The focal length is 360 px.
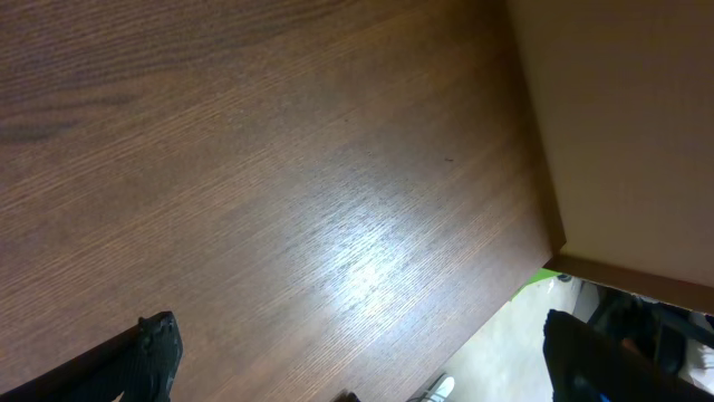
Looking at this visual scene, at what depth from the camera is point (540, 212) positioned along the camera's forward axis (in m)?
0.463

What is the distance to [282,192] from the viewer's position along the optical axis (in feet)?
0.975

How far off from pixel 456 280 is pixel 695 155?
251 mm

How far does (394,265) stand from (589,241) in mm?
282

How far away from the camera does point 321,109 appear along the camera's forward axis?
0.305 m

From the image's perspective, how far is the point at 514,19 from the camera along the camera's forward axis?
400mm

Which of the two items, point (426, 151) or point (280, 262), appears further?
point (426, 151)

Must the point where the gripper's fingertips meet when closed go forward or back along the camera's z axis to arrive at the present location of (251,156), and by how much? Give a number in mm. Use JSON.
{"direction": "forward", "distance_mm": 187}

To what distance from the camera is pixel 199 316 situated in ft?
0.908

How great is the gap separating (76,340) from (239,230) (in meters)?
0.127

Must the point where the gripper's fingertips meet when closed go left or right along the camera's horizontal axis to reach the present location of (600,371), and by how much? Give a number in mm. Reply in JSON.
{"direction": "right", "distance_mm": 50}

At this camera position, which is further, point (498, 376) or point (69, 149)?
point (498, 376)

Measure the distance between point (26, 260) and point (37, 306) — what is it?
3.1 centimetres

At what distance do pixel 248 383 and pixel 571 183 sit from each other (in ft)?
1.383

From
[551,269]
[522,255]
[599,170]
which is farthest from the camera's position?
[551,269]

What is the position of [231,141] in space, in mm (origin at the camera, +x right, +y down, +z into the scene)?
(-92, -44, 273)

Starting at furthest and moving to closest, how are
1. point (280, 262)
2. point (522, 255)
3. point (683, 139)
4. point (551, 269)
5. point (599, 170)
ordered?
point (551, 269), point (522, 255), point (599, 170), point (683, 139), point (280, 262)

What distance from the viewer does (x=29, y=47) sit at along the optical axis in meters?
0.213

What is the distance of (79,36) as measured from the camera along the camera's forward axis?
22.3 centimetres

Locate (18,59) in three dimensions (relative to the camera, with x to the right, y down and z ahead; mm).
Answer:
(-197, -82, 211)

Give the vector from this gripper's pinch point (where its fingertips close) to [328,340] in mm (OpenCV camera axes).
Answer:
(-23, 95, 240)

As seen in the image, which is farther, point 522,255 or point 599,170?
point 522,255

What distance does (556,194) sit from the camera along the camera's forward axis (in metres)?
0.469

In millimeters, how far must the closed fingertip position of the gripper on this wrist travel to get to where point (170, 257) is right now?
214

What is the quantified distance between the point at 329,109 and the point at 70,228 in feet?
0.667

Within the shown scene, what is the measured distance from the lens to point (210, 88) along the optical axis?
26.2cm

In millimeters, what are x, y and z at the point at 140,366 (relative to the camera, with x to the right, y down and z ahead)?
(-47, 37, 78)
